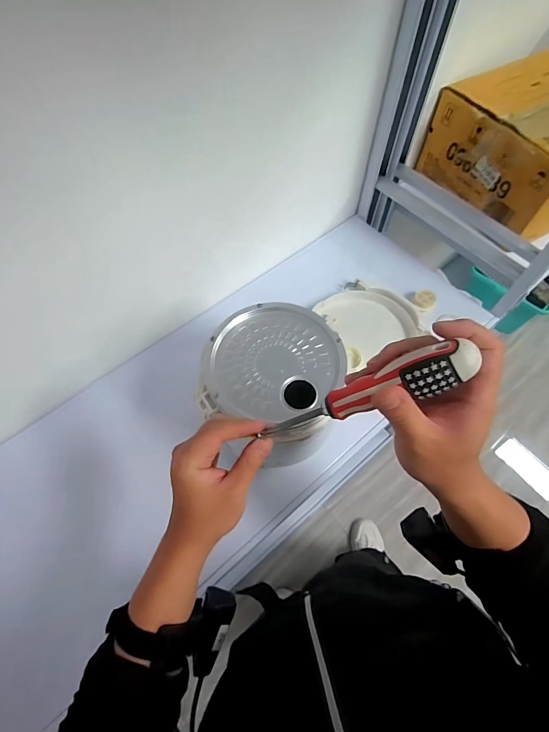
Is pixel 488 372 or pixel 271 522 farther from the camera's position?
pixel 271 522

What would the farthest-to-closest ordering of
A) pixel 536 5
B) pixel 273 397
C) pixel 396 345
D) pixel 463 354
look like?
pixel 536 5
pixel 273 397
pixel 396 345
pixel 463 354

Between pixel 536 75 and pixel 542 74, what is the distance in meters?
0.020

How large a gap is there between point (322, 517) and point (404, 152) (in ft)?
4.080

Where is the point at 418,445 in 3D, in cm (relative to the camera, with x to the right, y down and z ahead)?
(10.2, 5.7, 26.5)

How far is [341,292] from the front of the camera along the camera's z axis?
77.5cm

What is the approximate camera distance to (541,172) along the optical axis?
72.2 cm

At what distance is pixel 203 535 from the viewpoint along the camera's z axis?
338 millimetres

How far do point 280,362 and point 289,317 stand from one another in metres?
0.071

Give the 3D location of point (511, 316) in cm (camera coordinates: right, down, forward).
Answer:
(100.1, -21.1, 158.1)

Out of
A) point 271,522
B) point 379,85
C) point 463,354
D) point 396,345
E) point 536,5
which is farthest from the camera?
point 536,5

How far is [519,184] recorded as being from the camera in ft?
2.521

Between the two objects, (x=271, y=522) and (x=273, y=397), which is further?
(x=271, y=522)

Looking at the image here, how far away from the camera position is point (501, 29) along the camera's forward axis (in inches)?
29.89

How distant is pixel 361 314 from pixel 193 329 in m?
0.353

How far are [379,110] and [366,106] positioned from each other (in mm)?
32

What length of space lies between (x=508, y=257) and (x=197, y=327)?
2.079 ft

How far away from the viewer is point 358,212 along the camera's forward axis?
913 millimetres

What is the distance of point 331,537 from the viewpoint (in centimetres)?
146.9

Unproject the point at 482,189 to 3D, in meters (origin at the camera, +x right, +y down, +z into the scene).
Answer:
(0.472, -0.401, 0.847)

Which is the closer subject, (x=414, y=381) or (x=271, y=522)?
(x=414, y=381)

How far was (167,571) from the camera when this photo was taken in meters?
0.327

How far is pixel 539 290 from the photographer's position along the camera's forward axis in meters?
1.653
